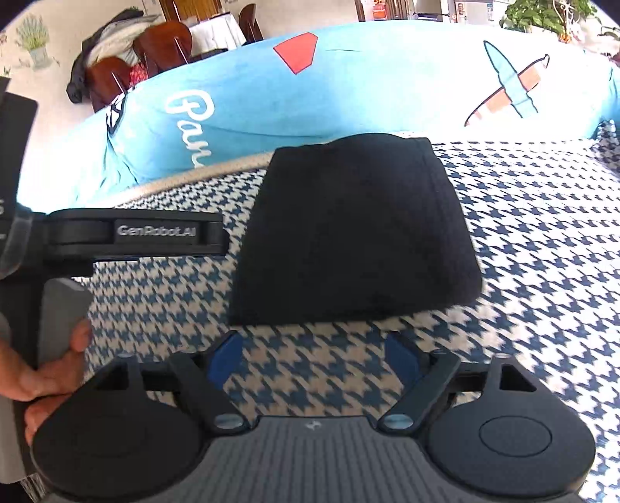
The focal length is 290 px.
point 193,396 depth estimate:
6.5 cm.
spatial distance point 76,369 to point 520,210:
37.6 cm.
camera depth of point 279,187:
28.2 cm.
